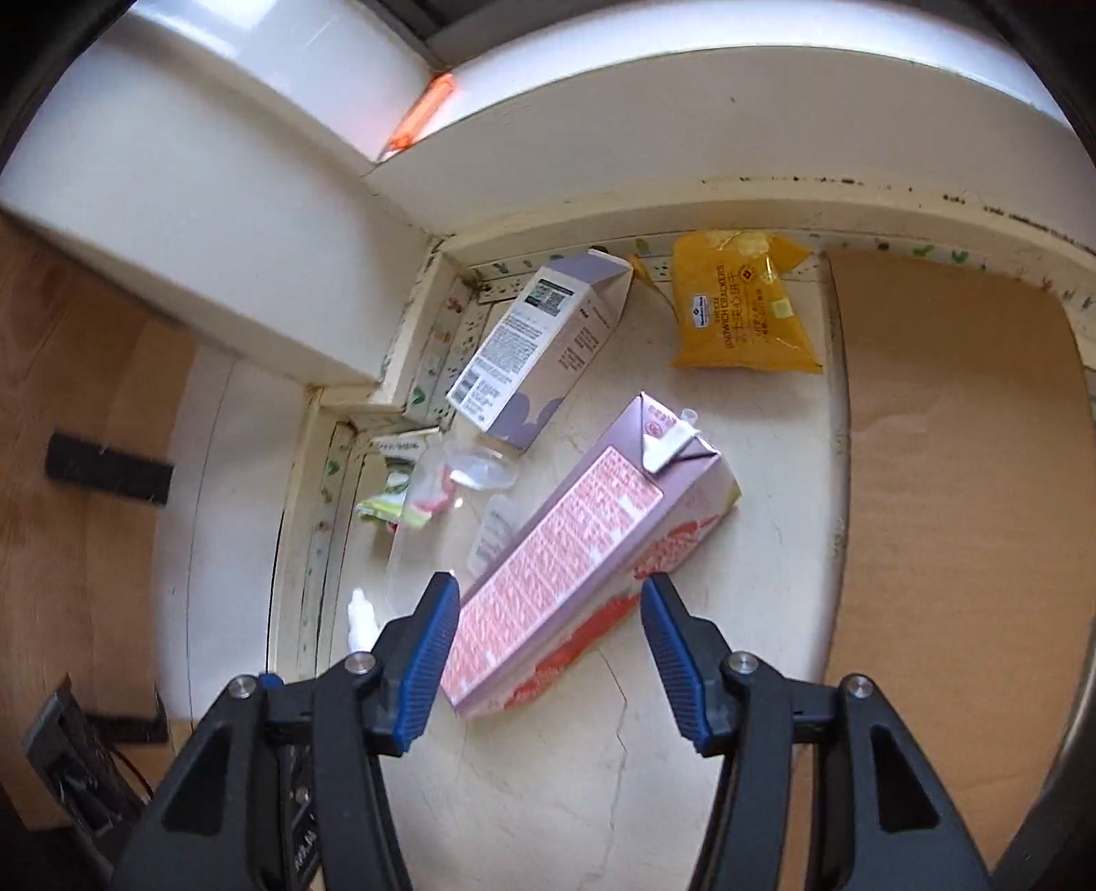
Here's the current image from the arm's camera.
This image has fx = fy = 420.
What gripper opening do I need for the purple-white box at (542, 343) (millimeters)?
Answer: Approximately 47 millimeters.
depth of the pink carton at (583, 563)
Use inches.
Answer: Approximately 5.1 inches.
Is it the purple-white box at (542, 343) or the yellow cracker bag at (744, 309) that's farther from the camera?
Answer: The purple-white box.
